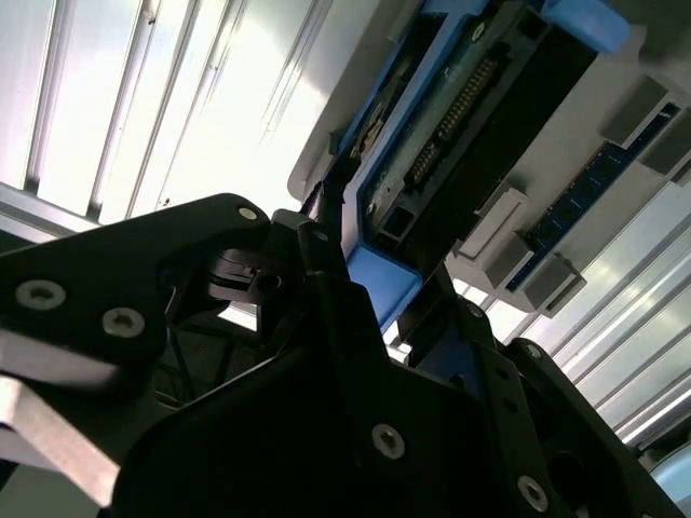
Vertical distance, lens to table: 26.1 cm
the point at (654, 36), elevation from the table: 13.3 cm
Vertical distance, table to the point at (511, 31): 15.5 cm
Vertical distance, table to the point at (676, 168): 3.0 cm
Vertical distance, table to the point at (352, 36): 0.0 cm
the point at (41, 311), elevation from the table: 21.2 cm
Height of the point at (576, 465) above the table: 20.6 cm
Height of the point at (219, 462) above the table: 22.4 cm
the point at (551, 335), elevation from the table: 0.0 cm
